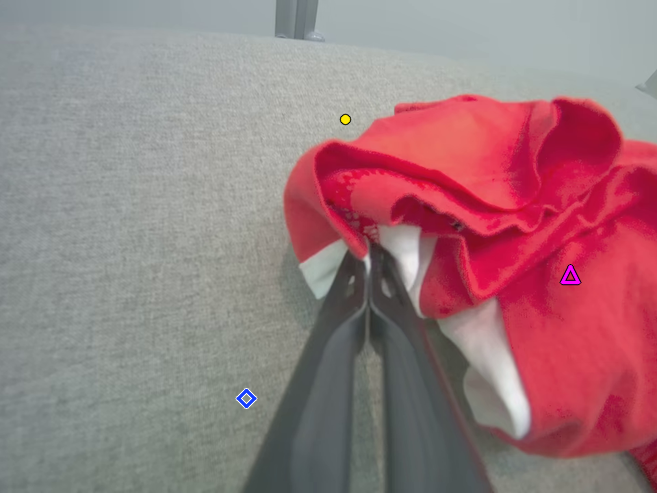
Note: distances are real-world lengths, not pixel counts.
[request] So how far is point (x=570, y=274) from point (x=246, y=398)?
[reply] 4.1 inches
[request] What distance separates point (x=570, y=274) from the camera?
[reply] 3.3 inches
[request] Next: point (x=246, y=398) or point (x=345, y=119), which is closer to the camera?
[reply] point (x=246, y=398)
